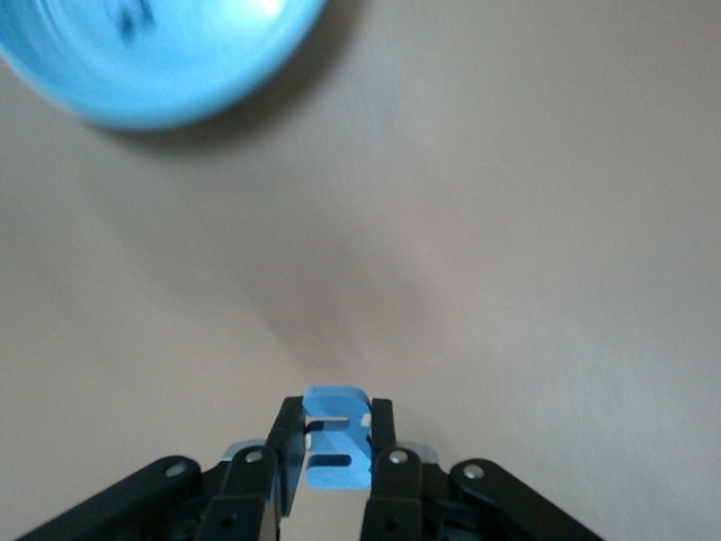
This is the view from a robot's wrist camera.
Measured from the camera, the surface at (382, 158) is 0.209 meters away.
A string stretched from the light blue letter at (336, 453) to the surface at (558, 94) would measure 0.179 meters.
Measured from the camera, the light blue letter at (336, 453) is 0.151 meters away.
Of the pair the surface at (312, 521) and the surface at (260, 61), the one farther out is the surface at (312, 521).
